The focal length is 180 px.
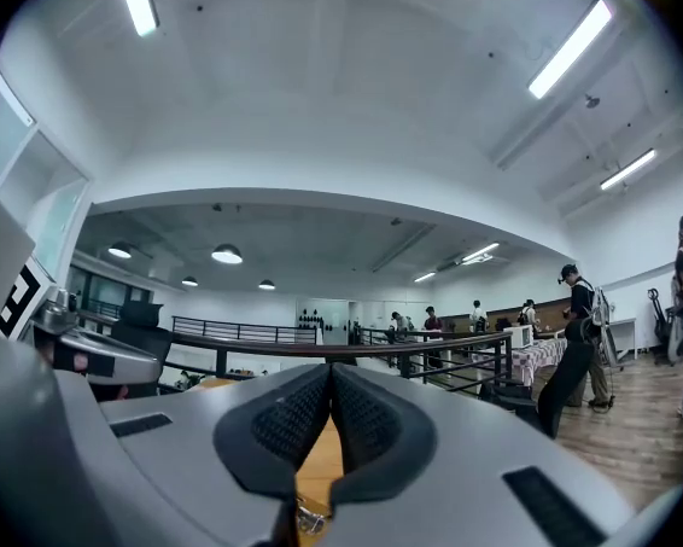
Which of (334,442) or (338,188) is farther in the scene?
(338,188)

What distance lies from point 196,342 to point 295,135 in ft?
6.792

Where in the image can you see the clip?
(309, 522)

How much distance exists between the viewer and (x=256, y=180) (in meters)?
1.428

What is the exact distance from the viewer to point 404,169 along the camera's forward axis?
5.877ft

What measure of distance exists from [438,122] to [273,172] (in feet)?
8.011

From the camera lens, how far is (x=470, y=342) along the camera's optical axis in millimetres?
1395

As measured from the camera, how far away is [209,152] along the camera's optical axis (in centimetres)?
141.8

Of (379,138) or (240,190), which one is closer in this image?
(240,190)

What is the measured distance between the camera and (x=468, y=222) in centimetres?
185.8

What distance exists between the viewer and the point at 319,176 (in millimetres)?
1545

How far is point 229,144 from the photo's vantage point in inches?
58.08

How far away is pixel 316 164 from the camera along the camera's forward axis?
1.576 metres

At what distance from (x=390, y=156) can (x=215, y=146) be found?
73.70 inches

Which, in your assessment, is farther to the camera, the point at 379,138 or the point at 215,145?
the point at 379,138

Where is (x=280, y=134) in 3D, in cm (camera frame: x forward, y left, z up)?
(159.5, 62.1, 145.7)

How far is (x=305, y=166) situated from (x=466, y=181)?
2.005 m

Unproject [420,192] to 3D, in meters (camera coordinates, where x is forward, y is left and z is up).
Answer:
(1.741, -0.820, 0.834)
